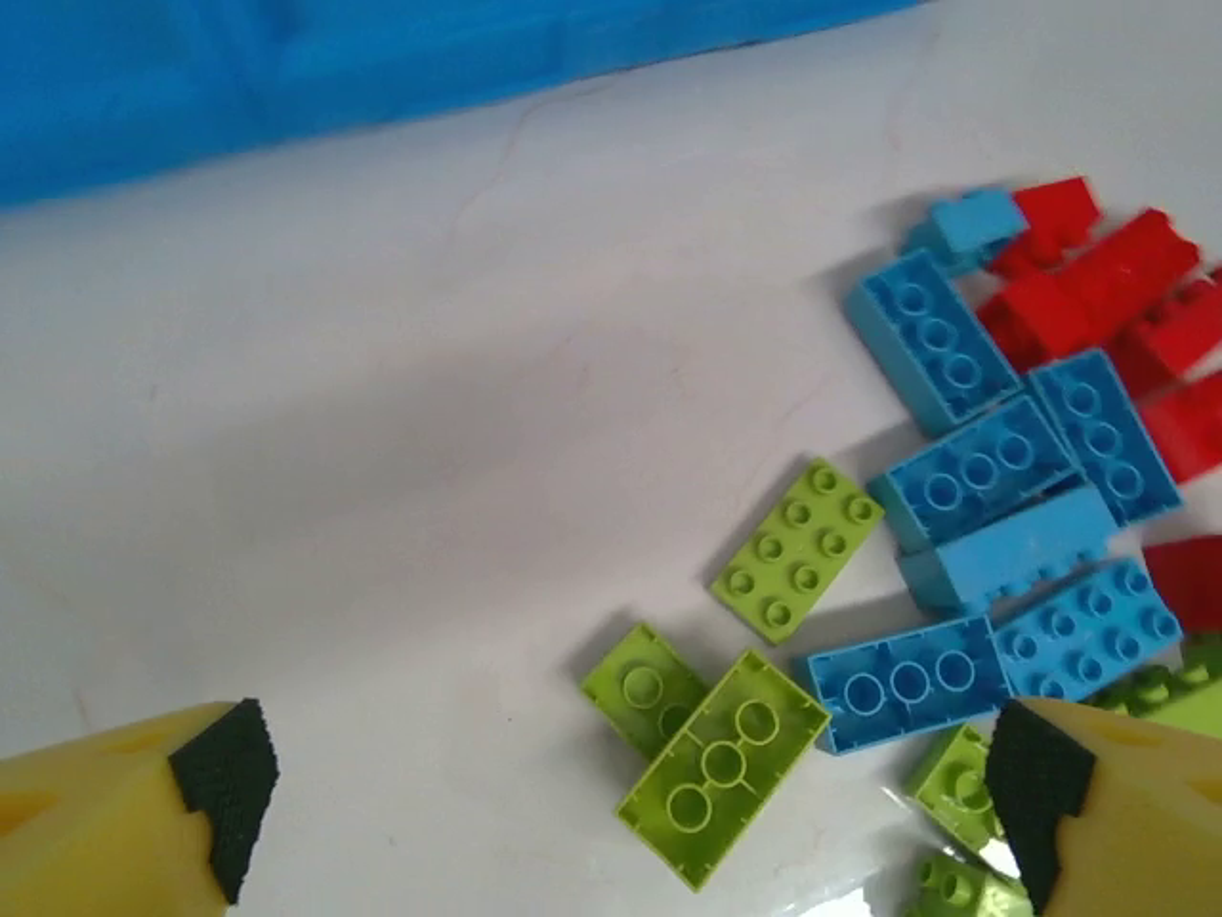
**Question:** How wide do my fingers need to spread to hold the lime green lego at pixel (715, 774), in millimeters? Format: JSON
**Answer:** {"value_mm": 31}

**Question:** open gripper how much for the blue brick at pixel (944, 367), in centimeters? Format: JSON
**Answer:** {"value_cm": 3.7}

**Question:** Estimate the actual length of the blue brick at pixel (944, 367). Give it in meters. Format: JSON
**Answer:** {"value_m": 0.064}

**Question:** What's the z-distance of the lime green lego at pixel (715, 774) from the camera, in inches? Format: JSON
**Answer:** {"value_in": 8.8}

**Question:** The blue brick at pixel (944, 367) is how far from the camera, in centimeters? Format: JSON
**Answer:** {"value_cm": 27.1}

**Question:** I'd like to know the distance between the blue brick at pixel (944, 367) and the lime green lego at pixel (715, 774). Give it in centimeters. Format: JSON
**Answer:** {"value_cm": 16.3}

